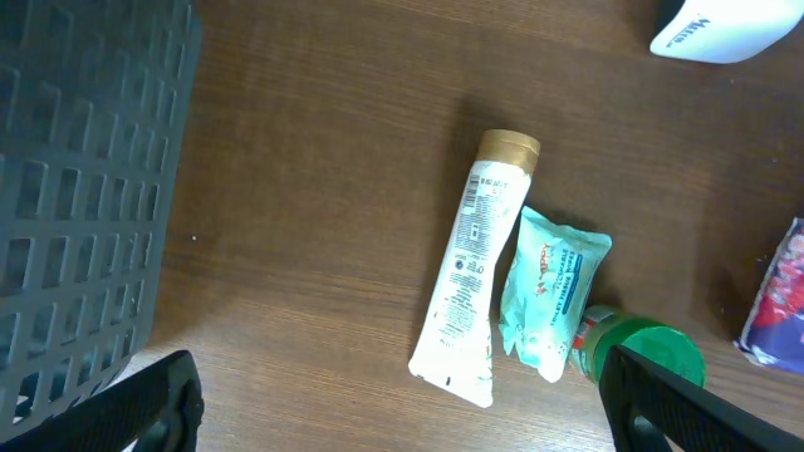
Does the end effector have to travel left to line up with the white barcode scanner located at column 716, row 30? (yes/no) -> no
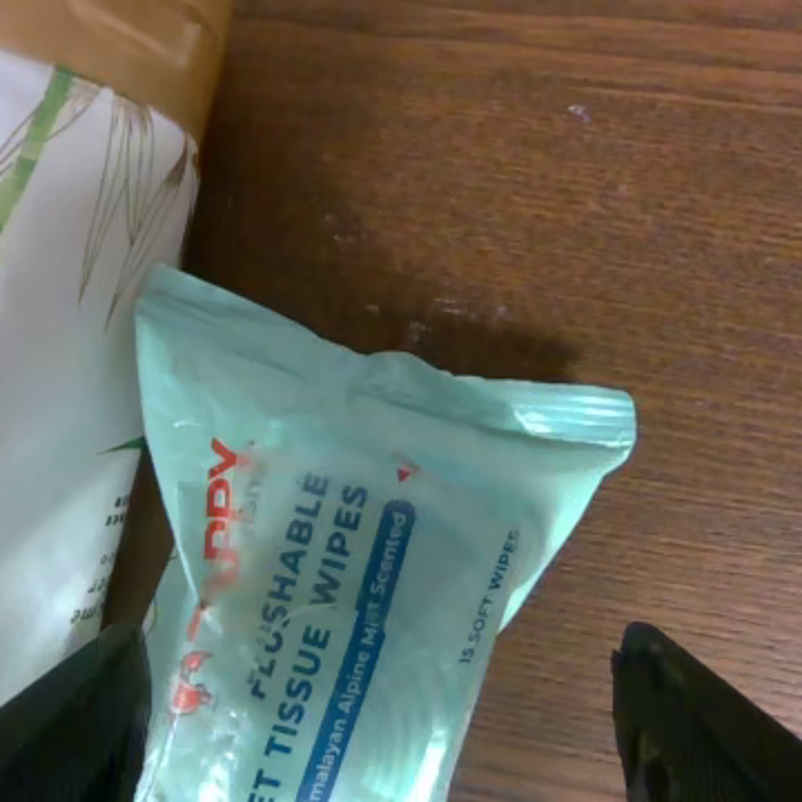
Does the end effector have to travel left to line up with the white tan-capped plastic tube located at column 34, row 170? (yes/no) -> yes
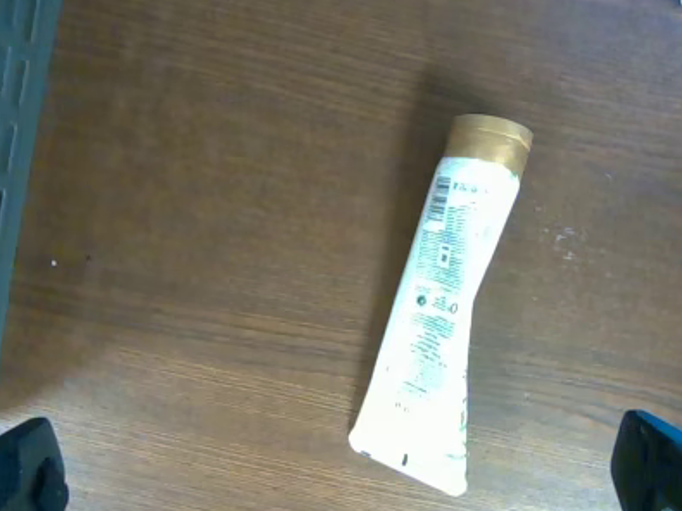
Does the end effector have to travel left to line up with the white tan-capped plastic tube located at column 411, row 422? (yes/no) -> no
